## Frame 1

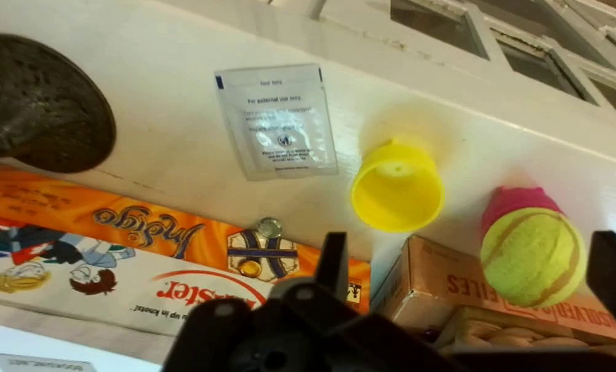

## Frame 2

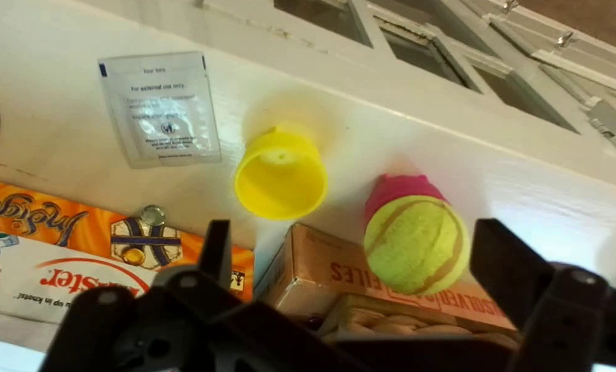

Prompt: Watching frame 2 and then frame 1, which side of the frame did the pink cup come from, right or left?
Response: left

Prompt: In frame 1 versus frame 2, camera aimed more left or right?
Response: left

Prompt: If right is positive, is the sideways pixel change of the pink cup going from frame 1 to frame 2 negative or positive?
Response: negative

